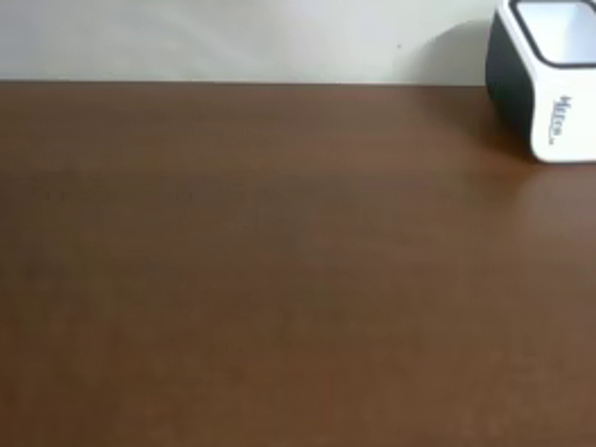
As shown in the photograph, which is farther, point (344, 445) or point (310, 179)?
point (310, 179)

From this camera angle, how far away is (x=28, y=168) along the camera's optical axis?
0.483 meters

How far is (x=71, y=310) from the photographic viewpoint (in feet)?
1.209

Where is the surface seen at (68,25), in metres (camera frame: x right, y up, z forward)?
(-0.188, 0.162, 0.589)

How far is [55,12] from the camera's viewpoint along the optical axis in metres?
0.582

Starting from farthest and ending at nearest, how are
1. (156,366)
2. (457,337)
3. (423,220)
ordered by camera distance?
(423,220) > (457,337) > (156,366)

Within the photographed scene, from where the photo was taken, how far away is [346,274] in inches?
15.93

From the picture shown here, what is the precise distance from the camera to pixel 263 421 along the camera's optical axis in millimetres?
315

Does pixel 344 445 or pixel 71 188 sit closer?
pixel 344 445

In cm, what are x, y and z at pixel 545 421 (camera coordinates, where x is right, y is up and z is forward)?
(10.7, -8.5, 32.3)

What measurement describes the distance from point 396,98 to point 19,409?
1.312 ft

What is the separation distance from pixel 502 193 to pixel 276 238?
0.527 ft

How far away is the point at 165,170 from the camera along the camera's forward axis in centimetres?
48.9

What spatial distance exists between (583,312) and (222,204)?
0.216 metres

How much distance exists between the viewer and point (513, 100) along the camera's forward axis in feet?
1.758

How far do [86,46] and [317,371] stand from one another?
0.382 m

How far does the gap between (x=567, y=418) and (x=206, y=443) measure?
156 mm

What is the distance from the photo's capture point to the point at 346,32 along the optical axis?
606 mm

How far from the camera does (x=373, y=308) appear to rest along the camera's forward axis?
382 mm

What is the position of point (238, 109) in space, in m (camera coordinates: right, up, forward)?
(-0.047, 0.090, 0.572)

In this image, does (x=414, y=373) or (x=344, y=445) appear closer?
(x=344, y=445)

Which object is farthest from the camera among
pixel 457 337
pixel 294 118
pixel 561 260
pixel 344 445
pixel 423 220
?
pixel 294 118

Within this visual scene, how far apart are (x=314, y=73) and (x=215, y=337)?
329mm
